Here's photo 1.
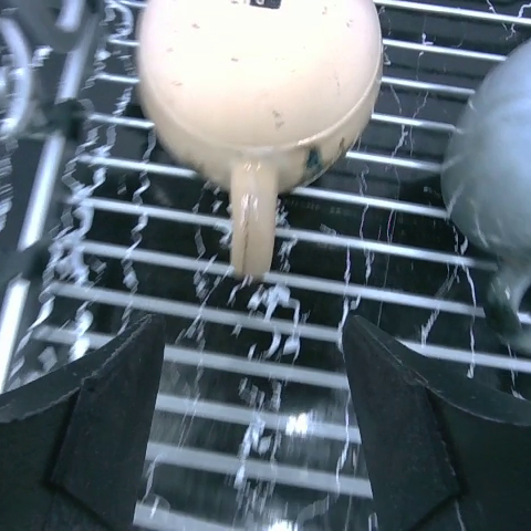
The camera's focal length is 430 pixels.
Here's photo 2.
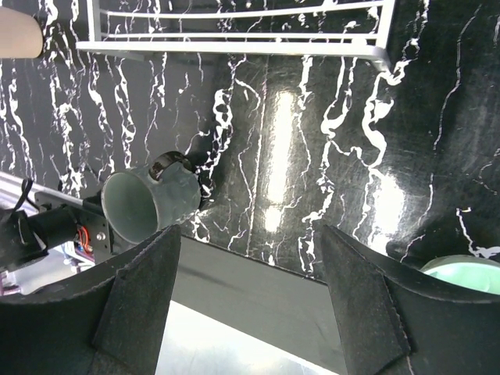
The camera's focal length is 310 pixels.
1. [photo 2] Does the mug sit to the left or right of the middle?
left
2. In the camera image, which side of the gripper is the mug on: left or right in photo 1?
right
